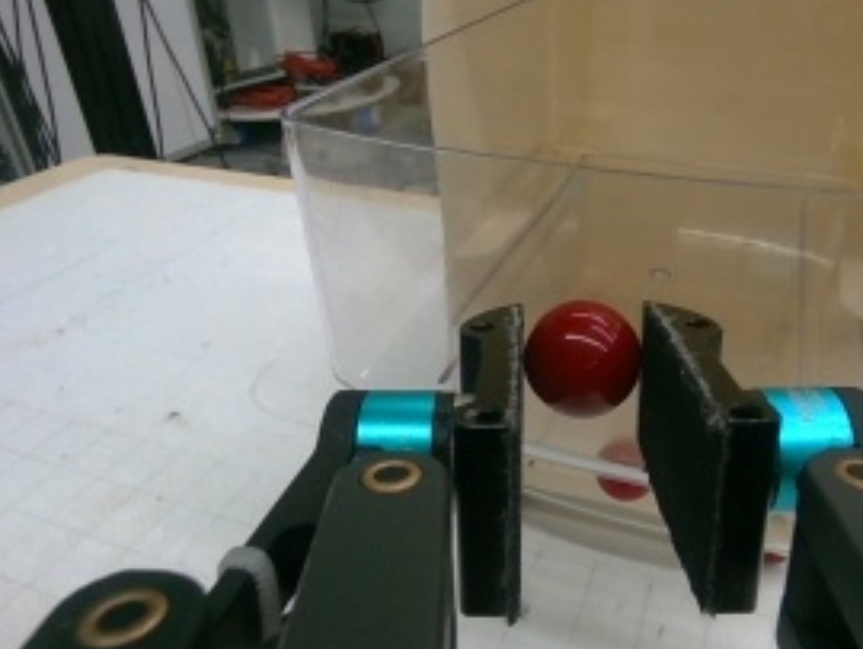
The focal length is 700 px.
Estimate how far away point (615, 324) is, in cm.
11.4
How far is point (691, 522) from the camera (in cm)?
8.7
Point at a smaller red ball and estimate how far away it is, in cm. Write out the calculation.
Location: (583, 353)
Endpoints: (581, 302), (581, 417)
Size in the image = 417 - 302 = 115 px
Real size ≈ 1.9 cm
Depth = focal length · real size / size in the image = 700 · 1.9 / 115 = 11.6 cm
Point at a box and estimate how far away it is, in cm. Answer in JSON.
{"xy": [759, 161], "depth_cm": 29.0}
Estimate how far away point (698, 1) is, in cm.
27.3
